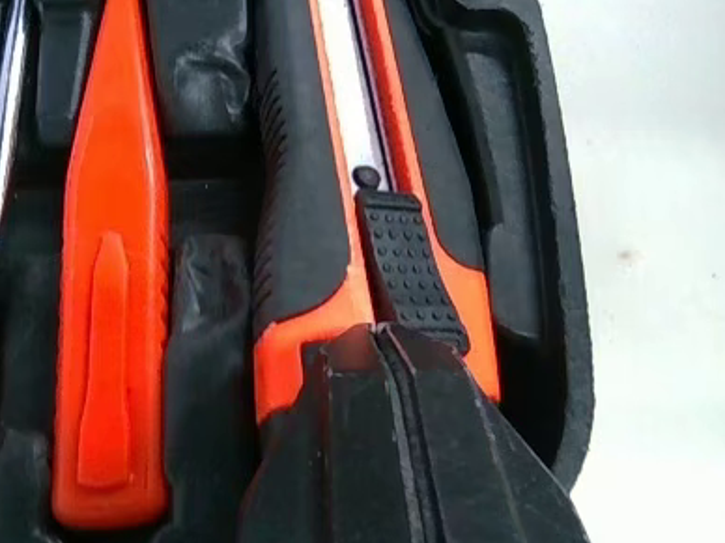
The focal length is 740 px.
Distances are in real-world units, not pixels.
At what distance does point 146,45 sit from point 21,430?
2.96 inches

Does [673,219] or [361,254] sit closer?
[361,254]

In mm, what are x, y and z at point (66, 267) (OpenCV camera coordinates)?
(-47, -1, 116)

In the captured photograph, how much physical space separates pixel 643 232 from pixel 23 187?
120mm

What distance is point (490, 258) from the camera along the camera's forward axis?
0.404 ft

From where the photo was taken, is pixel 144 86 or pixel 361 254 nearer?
pixel 361 254

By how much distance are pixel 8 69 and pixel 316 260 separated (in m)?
0.072

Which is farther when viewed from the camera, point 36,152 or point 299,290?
point 36,152

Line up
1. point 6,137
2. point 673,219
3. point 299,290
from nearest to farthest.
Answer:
1. point 299,290
2. point 6,137
3. point 673,219

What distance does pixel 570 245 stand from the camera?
0.392ft

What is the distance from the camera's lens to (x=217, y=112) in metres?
0.136

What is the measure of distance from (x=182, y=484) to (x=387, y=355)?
3.9 centimetres

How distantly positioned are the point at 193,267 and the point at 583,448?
68 mm

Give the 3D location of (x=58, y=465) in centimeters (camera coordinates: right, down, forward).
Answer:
(-4.4, 2.8, 10.3)

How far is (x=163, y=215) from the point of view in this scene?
0.125 meters

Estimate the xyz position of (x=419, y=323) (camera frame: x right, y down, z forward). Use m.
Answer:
(0.008, 0.008, 0.108)

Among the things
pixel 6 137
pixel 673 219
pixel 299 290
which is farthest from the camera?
pixel 673 219

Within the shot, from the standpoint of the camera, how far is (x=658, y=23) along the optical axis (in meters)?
0.177

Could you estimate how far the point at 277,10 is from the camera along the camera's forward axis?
13.9 centimetres

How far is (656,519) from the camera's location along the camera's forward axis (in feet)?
0.423

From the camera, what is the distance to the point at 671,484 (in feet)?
0.432

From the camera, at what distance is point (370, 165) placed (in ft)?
0.413

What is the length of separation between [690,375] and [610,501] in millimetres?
30
